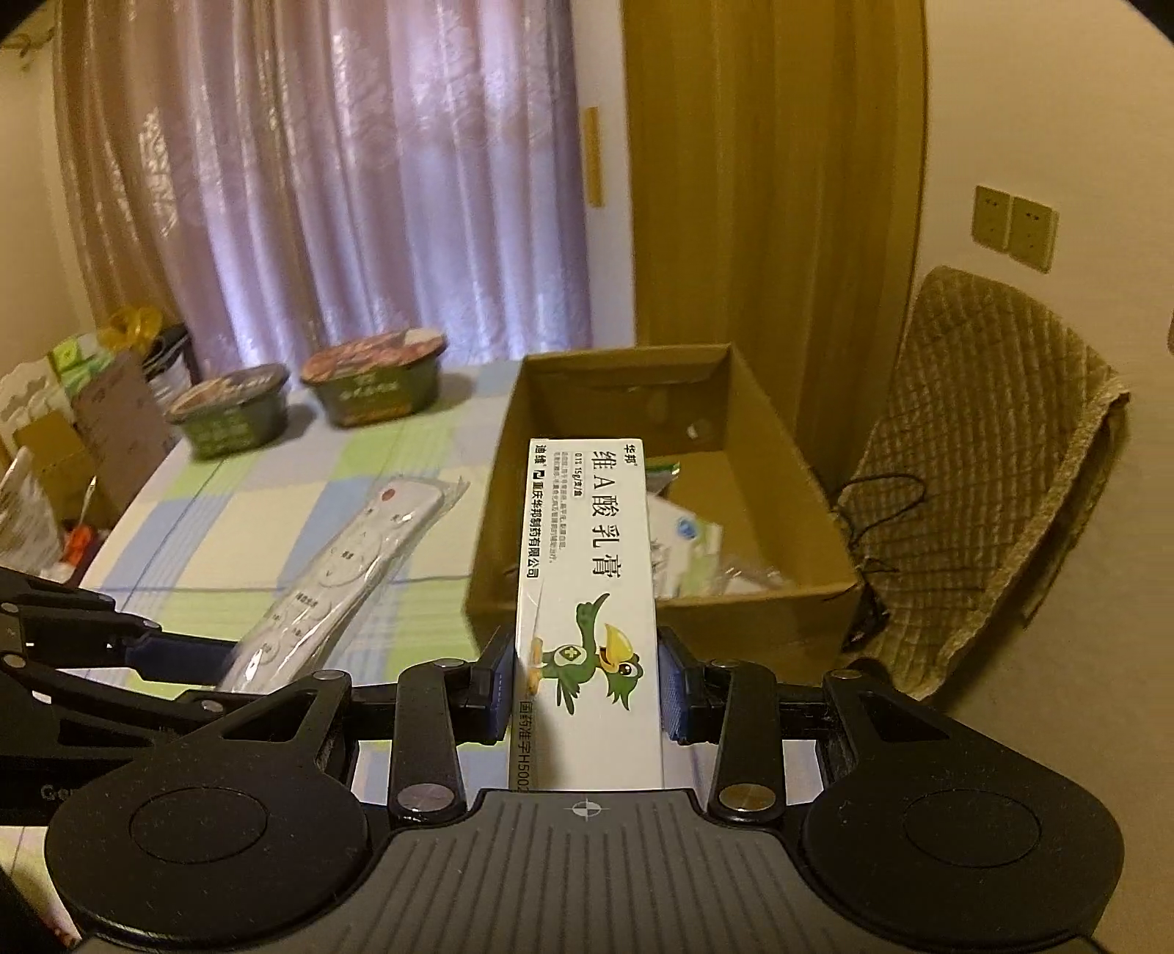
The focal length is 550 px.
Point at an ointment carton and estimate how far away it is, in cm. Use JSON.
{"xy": [584, 580], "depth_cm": 14.0}
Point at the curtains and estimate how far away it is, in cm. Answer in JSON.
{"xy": [353, 184], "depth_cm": 128.7}
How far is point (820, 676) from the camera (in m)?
0.31
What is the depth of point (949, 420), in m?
0.67
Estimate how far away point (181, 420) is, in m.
0.62
